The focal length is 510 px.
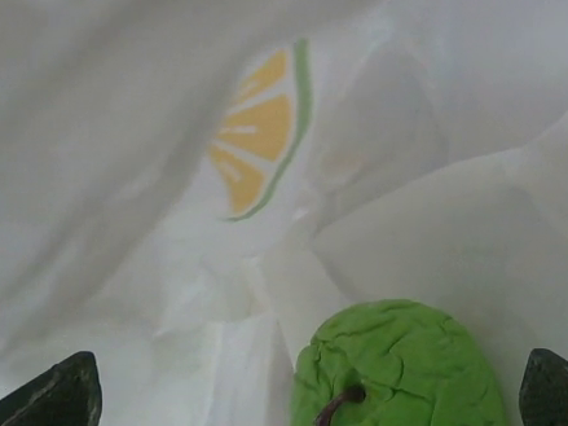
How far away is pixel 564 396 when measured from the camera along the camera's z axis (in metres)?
0.078

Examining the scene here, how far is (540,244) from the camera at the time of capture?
178 millimetres

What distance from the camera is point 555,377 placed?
3.20 inches

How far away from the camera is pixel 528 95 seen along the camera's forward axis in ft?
0.649

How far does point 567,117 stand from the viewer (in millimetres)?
181

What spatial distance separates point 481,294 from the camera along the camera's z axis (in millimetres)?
195

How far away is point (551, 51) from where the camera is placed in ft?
0.635

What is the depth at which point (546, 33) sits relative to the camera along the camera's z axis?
19.8cm

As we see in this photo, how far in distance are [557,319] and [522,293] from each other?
0.016 metres

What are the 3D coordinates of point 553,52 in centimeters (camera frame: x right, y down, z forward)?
(10.7, -6.4, 19.3)

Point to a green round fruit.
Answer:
(400, 400)

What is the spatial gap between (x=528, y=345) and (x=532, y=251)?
0.033 m

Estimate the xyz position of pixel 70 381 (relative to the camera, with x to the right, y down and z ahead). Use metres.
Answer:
(-0.035, 0.028, 0.086)
